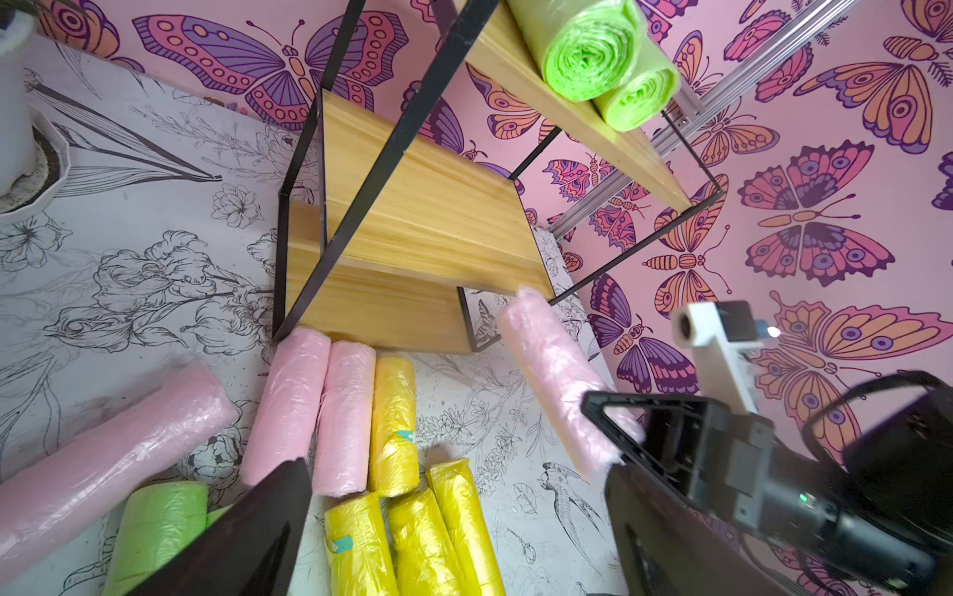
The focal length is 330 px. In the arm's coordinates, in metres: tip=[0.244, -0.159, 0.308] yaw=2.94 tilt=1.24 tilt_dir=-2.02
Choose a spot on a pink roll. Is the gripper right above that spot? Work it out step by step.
Pink roll: at (81, 493)
Going straight down, the gripper lands at: (252, 552)
Error right in the image ≈ -0.118 m
Error up in the image ≈ 0.022 m
Image right, in the arm's axes = (cos(yaw), sin(yaw)) = (cos(2.94), sin(2.94)) = (-0.980, 0.200)
Image up, in the arm's axes = (-sin(yaw), cos(yaw)) = (-0.200, -0.980)
Move = error right × image right + error up × image up = -0.118 × (-0.980, 0.200) + 0.022 × (-0.200, -0.980) = (0.111, -0.045) m
New position = tip + move = (0.244, -0.159) + (0.111, -0.045) = (0.355, -0.204) m
Length of the move = √(0.111² + (-0.045)²) = 0.120 m
Lined up (within 0.02 m)? 0.120 ≥ 0.02, so no
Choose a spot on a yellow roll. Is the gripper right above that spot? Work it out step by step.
Yellow roll: at (355, 539)
Going straight down, the gripper lands at: (252, 552)
Error right in the image ≈ 0.072 m
Error up in the image ≈ 0.009 m
Image right, in the arm's axes = (cos(yaw), sin(yaw)) = (cos(2.94), sin(2.94)) = (-0.980, 0.200)
Image up, in the arm's axes = (-sin(yaw), cos(yaw)) = (-0.200, -0.980)
Move = error right × image right + error up × image up = 0.072 × (-0.980, 0.200) + 0.009 × (-0.200, -0.980) = (-0.072, 0.006) m
New position = tip + move = (0.244, -0.159) + (-0.072, 0.006) = (0.172, -0.153) m
Length of the move = √((-0.072)² + 0.006²) = 0.072 m
Lined up (within 0.02 m)? 0.072 ≥ 0.02, so no
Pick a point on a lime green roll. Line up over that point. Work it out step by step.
Lime green roll: at (583, 38)
Going straight down, the gripper lands at: (252, 552)
Error right in the image ≈ 0.023 m
Error up in the image ≈ 0.186 m
Image right, in the arm's axes = (cos(yaw), sin(yaw)) = (cos(2.94), sin(2.94)) = (-0.980, 0.200)
Image up, in the arm's axes = (-sin(yaw), cos(yaw)) = (-0.200, -0.980)
Move = error right × image right + error up × image up = 0.023 × (-0.980, 0.200) + 0.186 × (-0.200, -0.980) = (-0.060, -0.178) m
New position = tip + move = (0.244, -0.159) + (-0.060, -0.178) = (0.184, -0.337) m
Length of the move = √((-0.060)² + (-0.178)²) = 0.188 m
Lined up before moving (within 0.02 m)? 0.188 ≥ 0.02, so no
